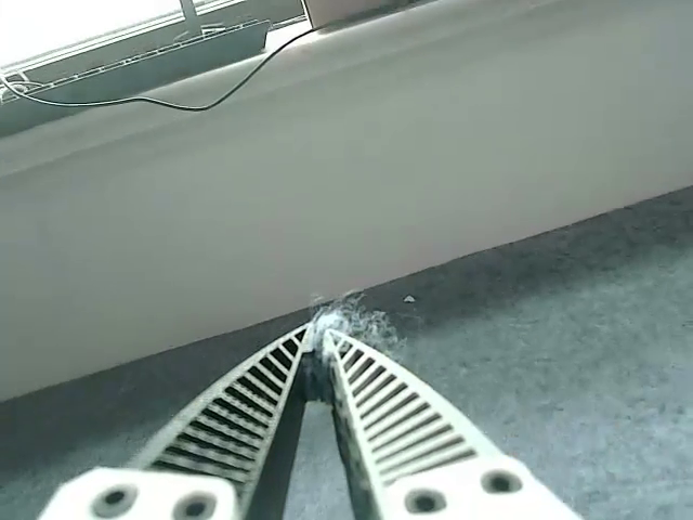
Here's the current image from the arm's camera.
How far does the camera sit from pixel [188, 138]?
44.7 cm.
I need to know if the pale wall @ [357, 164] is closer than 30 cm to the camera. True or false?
False.
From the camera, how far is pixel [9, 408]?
52.0 cm.
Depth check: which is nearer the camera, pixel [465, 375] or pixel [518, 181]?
Pixel [465, 375].
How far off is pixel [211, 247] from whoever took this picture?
51.0 cm.
